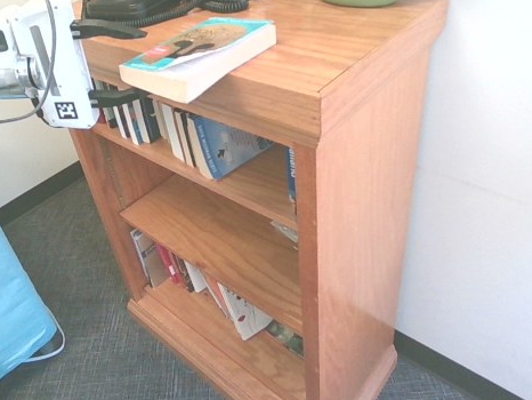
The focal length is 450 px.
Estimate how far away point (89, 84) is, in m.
0.68
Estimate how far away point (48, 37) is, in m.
0.60
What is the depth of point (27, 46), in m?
0.61
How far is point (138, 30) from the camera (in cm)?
60.9
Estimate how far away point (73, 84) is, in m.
0.64
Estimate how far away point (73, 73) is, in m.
0.63
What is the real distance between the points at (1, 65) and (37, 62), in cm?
4.6
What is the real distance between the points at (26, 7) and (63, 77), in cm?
10.5
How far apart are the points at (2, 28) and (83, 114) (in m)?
0.16
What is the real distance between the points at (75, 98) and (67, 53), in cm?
7.4
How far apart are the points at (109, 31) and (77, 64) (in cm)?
7.0
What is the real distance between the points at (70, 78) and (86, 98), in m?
0.04
